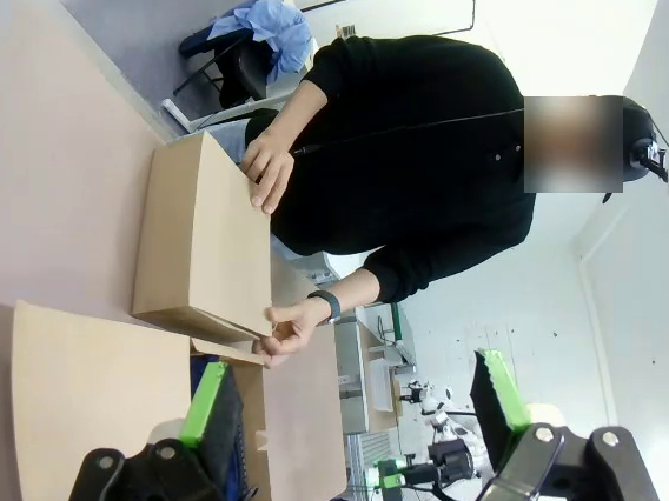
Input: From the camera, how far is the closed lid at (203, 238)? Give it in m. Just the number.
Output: 0.48
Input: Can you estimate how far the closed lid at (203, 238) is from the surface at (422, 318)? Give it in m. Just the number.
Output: 3.77
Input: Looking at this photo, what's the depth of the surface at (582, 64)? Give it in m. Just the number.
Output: 2.87
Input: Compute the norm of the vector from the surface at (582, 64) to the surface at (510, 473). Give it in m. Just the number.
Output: 3.78
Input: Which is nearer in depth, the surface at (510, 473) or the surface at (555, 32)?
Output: surface at (510, 473)
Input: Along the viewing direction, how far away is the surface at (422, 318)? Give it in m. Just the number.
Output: 4.05
